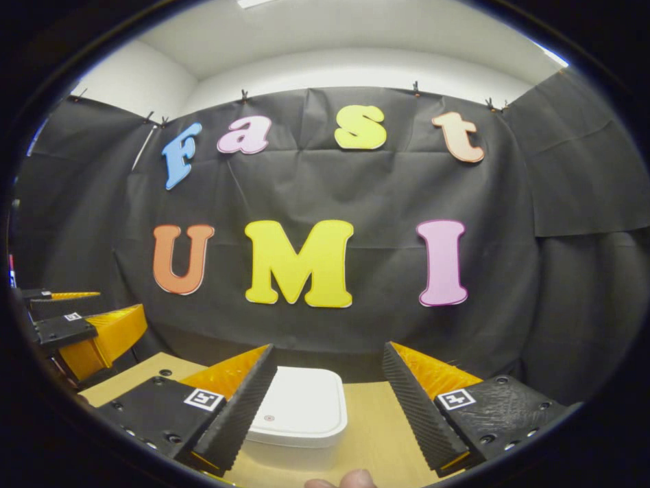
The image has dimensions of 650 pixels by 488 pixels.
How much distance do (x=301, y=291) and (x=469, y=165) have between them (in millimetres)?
775

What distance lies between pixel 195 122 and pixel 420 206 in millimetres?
1139

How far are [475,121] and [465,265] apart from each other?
2.361ft

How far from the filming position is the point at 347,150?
704mm

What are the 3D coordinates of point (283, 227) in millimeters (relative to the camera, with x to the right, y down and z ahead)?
(-130, -59, 677)

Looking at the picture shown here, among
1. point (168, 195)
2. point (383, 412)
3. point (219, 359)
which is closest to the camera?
point (383, 412)

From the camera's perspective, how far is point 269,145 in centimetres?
73.5

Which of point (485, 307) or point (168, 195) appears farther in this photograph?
point (168, 195)

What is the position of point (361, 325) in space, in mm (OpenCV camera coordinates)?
(111, 280, 614)

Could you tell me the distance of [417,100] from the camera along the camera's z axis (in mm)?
701

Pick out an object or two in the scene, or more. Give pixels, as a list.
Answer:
- bin [302, 409]

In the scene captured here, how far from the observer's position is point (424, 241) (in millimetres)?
620

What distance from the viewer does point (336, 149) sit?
711mm

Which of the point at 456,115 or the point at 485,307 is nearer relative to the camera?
the point at 485,307

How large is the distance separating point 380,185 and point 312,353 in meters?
0.651

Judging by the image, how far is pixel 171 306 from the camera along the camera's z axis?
66.5cm

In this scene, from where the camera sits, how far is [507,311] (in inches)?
21.09

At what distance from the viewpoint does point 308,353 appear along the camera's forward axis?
615mm
